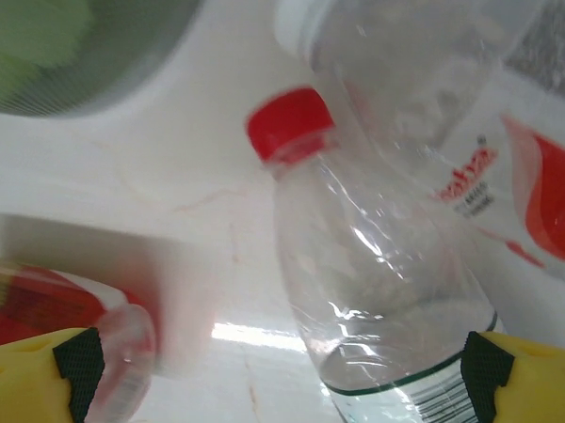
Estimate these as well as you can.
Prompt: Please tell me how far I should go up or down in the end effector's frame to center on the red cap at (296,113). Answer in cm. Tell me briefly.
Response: Shift 4.5 cm up.

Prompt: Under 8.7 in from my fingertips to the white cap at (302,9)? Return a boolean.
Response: True

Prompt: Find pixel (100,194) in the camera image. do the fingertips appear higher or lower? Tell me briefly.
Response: The fingertips are lower in the camera image.

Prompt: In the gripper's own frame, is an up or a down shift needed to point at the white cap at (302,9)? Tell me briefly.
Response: Move up.

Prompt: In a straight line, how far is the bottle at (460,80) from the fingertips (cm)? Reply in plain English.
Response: Straight-line range from the fingertips to the bottle at (460,80): 8.5 cm.

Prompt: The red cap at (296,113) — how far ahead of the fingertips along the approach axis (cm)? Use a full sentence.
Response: In the pointing direction, the distance still to close between the jaws and the red cap at (296,113) is 7.1 cm.

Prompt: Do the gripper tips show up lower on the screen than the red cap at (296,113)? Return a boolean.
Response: True.

